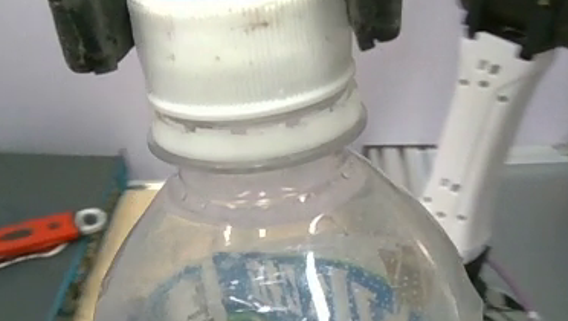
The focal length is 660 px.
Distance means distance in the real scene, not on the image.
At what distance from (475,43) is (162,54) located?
453mm

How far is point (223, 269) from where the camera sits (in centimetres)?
9.3

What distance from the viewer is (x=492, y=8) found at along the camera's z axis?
482 millimetres

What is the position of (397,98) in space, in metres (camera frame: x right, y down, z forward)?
(0.150, -0.080, 0.864)

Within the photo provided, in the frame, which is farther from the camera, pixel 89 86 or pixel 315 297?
pixel 89 86

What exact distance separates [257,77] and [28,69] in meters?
0.82

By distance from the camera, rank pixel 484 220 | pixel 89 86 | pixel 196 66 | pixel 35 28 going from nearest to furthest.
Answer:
pixel 196 66 < pixel 484 220 < pixel 35 28 < pixel 89 86

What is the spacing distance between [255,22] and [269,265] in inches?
1.30

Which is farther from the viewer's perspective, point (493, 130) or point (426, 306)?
point (493, 130)

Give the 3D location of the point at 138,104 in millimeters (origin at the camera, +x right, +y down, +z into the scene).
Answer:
(-185, -70, 867)

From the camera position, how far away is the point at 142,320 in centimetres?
9.5

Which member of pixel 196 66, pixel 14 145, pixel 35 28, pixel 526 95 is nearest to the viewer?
pixel 196 66

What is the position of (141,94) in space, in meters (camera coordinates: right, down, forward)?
(-0.179, -0.082, 0.855)

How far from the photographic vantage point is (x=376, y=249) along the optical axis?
0.10m

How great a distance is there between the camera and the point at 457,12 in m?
0.78

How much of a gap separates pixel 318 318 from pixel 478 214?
0.50 m

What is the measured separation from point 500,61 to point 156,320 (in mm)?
451

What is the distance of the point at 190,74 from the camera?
0.285 feet

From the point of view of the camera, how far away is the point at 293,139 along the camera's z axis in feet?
0.30

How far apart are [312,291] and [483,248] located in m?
0.53

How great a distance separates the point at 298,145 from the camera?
9.1 cm

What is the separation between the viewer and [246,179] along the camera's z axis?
93 mm

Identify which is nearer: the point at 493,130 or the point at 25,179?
the point at 493,130
